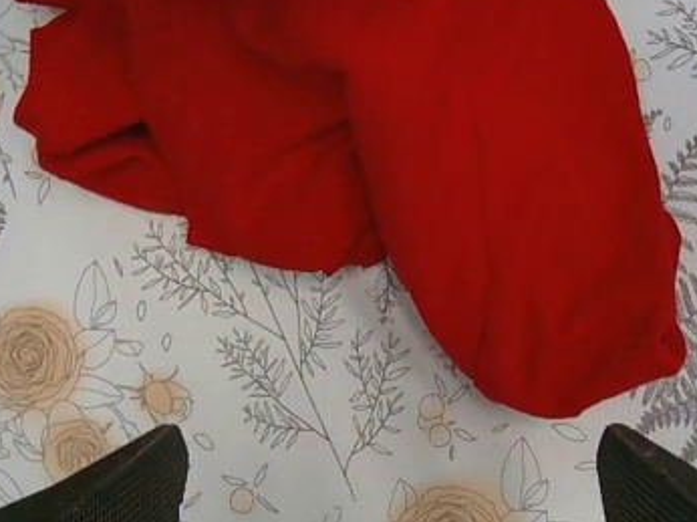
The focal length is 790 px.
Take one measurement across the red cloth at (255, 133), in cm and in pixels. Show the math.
Physical size: about 20.0 cm
Edge pixels: (37, 135), (645, 131)
Size in pixels = sqrt((645 - 37)^2 + (135 - 131)^2) = 608 px
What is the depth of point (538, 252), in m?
0.24
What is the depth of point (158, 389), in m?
0.29
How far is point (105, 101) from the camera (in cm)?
25.5
